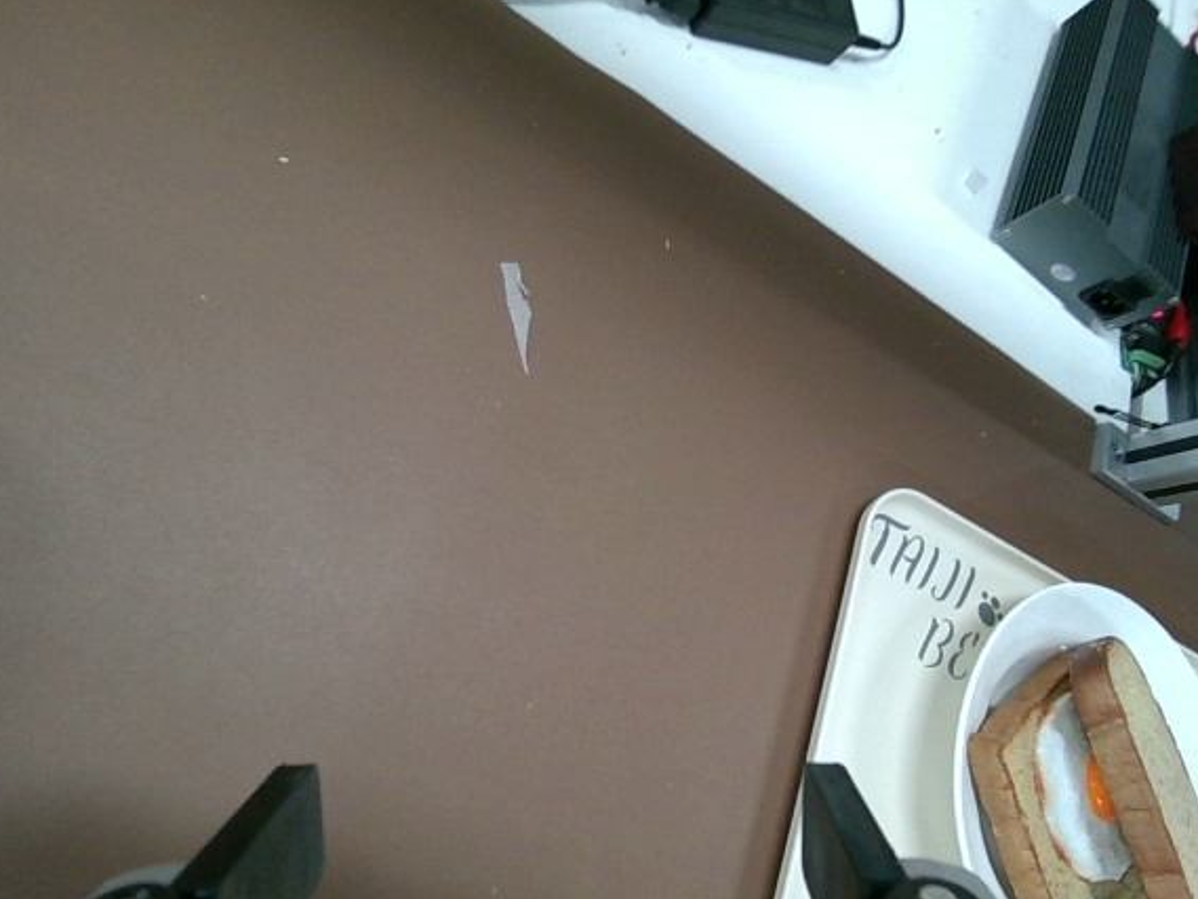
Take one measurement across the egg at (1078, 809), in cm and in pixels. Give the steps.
True size ~ 8.6 cm
Endpoints: (1043, 714), (1103, 878)
Size in pixels = sqrt((1103 - 1043)**2 + (878 - 714)**2) = 175 px
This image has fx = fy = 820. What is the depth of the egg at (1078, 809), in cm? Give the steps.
Depth = focal length * true size / size in pixels = 820 * 8.6 / 175 = 40.3 cm
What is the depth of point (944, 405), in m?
0.489
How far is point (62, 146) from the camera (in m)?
0.306
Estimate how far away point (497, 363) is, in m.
0.366
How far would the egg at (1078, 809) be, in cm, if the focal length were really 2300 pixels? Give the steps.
Depth = focal length * true size / size in pixels = 2300 * 8.6 / 175 = 113.0 cm
